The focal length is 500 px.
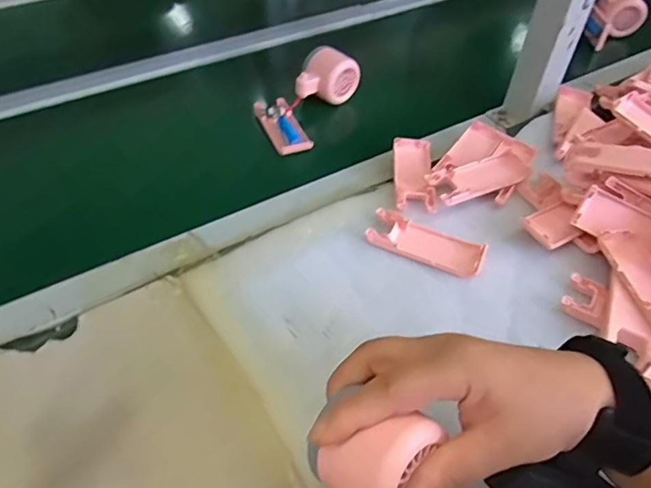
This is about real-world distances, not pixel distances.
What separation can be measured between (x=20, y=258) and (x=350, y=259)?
469 millimetres

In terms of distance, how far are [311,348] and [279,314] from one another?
0.040 metres

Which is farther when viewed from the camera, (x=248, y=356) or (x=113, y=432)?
(x=248, y=356)

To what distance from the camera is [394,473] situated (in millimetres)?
236

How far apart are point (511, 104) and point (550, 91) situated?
0.044 m

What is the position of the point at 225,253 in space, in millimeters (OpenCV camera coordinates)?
(-91, 8, 449)

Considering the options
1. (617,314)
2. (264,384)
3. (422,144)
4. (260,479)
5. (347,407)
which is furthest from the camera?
(422,144)

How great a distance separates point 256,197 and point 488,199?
1.223ft

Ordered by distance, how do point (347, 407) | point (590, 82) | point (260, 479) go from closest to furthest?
point (347, 407) < point (260, 479) < point (590, 82)

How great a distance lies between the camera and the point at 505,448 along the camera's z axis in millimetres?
236

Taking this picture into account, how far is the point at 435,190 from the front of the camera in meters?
0.506

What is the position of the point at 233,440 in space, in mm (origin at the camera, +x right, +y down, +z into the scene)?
(-65, 139, 349)

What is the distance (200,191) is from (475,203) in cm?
42.6

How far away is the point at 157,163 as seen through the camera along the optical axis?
0.738 m

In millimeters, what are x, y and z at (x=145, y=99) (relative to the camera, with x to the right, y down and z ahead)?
(-267, -215, 728)

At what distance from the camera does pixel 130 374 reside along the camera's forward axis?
0.379 m

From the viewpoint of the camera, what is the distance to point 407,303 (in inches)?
16.84

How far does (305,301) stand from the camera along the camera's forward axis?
42.4cm

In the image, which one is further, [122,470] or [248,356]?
[248,356]

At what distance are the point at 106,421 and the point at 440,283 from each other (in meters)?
0.289

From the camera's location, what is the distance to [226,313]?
412 millimetres

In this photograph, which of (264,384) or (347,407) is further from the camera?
(264,384)

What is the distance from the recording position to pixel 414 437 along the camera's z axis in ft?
0.793
